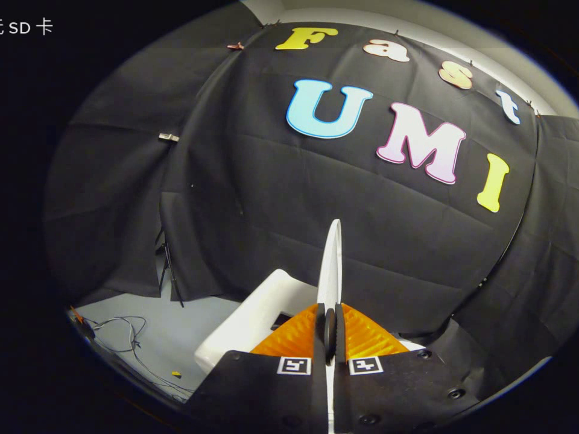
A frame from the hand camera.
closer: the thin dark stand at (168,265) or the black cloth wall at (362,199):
The black cloth wall.
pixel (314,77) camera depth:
25.7 in.
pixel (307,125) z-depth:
27.3 in.
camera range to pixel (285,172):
29.2 in.
